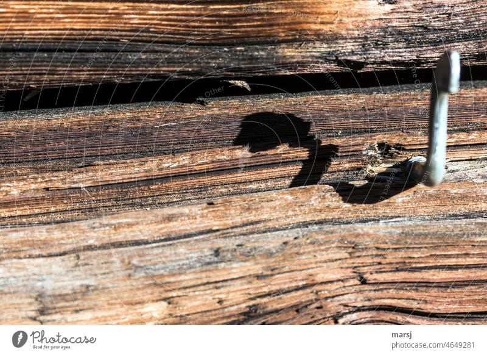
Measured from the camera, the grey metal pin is 238 millimetres away.
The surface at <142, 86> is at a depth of 266 millimetres.
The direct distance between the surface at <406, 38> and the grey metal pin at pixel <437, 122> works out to 44 millimetres.
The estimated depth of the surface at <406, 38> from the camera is 267 millimetres.
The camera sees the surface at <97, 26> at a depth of 255 millimetres.
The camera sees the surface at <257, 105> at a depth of 270 millimetres.
